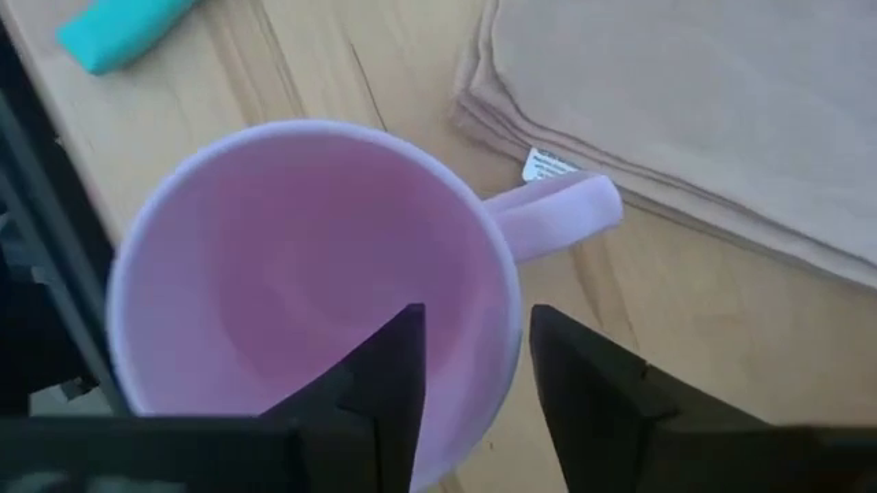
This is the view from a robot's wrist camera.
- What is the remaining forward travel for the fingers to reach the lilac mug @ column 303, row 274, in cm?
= 4.0
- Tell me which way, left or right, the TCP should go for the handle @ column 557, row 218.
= right
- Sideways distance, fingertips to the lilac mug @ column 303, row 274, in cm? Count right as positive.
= -5.7
